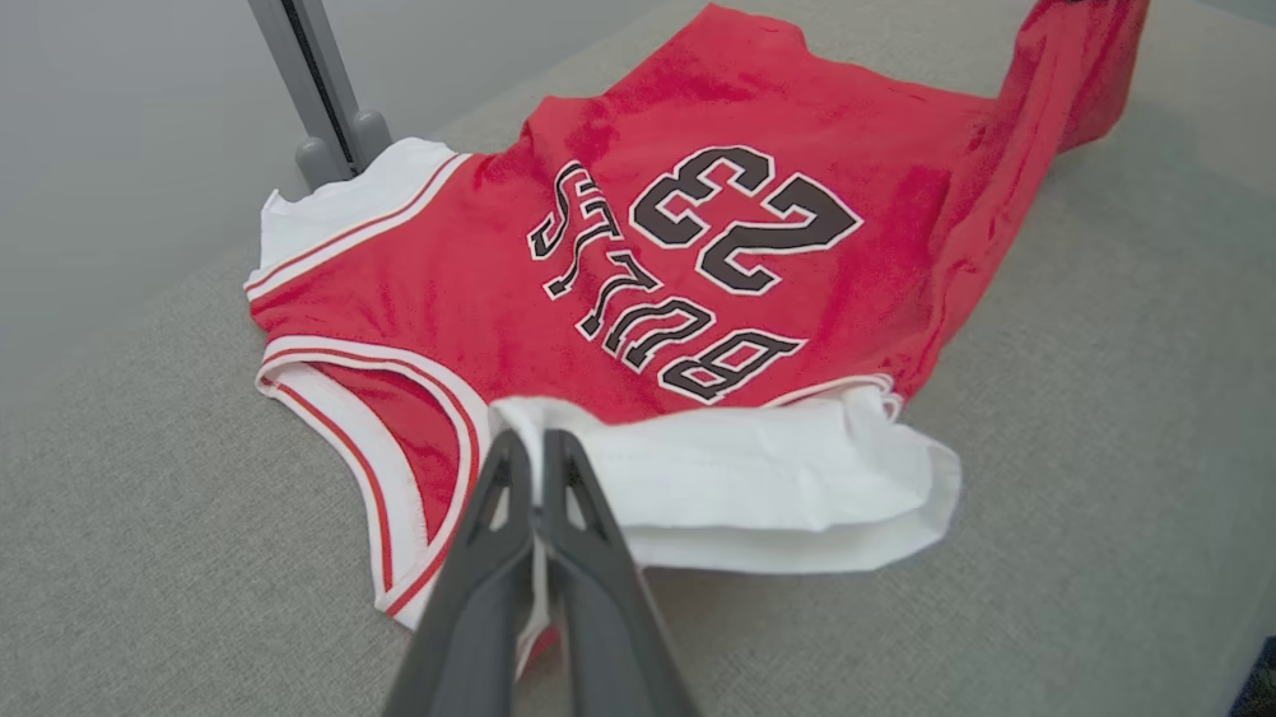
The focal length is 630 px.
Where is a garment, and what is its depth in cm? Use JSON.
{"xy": [727, 240], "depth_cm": 30.0}
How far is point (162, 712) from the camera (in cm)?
21.9
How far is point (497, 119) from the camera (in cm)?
42.5
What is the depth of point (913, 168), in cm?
30.8
